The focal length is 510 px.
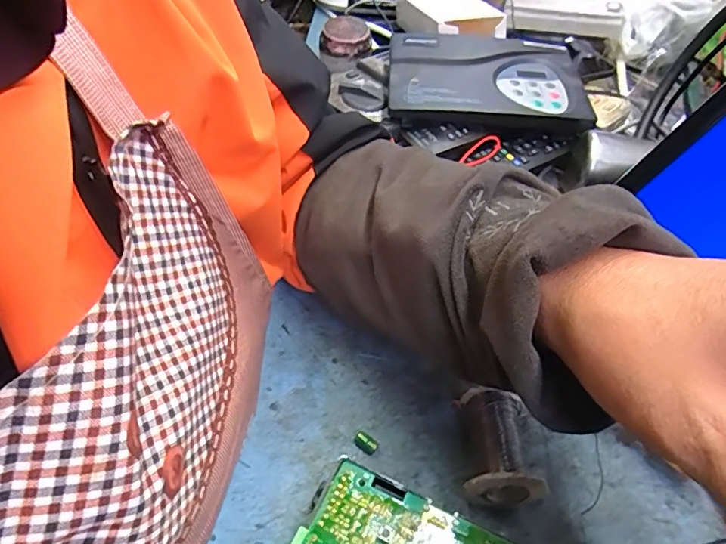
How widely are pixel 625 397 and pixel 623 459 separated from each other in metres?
0.195

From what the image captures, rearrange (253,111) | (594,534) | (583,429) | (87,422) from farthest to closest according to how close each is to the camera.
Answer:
(594,534) → (253,111) → (583,429) → (87,422)

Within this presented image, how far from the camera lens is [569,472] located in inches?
12.49

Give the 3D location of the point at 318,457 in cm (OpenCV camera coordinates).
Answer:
(-2.7, 11.1, 30.7)

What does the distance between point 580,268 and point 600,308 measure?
2.2 centimetres

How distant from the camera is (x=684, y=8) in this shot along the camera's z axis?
63.7 cm

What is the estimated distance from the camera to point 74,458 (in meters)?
0.141

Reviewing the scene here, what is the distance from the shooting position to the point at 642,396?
0.524 ft

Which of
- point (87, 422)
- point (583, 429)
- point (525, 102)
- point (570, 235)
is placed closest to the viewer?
point (87, 422)

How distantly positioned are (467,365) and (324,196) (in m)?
0.134

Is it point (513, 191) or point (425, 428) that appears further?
point (425, 428)

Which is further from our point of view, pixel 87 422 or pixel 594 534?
pixel 594 534

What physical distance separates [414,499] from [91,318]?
0.174 m

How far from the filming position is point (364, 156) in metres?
0.309

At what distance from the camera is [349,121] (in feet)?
1.068

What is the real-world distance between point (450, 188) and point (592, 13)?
634 millimetres

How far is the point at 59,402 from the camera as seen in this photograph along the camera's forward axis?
5.33 inches

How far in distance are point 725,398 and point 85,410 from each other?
18.0cm

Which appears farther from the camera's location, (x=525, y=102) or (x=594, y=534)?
(x=525, y=102)

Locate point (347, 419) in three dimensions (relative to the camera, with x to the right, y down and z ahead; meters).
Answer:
(-0.010, 0.094, 0.326)

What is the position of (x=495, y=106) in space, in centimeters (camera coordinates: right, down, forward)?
(12.8, -15.9, 49.4)

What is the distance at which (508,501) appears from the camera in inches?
11.73

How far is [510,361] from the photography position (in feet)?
0.650
